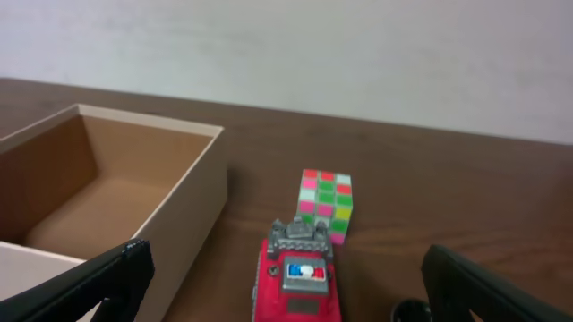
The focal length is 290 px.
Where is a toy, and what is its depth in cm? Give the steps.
Location: (325, 196)
Opposite edges: (298, 203), (351, 210)
Apparent size = sqrt((351 - 298)**2 + (210 - 203)**2) = 53 px
Actual size ~ 5.3 cm
Distance = focal length * actual size / apparent size = 290 * 5.3 / 53 = 29.0 cm
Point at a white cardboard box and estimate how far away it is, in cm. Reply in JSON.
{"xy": [114, 173], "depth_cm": 37.4}
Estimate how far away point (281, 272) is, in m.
0.197
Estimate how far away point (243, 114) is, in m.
0.575
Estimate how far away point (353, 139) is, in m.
0.526
